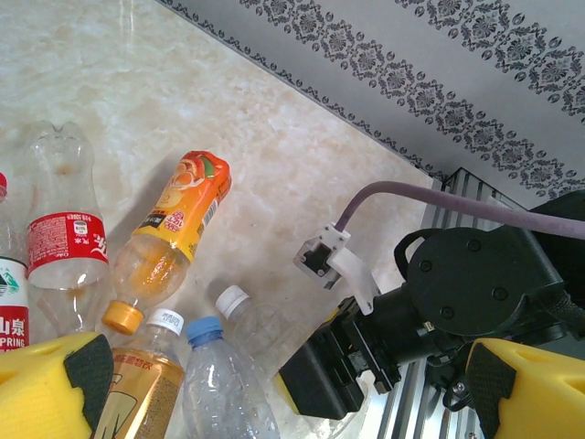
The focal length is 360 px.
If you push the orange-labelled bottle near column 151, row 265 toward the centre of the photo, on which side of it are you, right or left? left
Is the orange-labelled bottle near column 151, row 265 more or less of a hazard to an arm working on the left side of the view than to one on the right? more
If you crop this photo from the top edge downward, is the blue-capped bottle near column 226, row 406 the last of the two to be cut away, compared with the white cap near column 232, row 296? yes
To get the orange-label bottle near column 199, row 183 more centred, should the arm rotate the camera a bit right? no
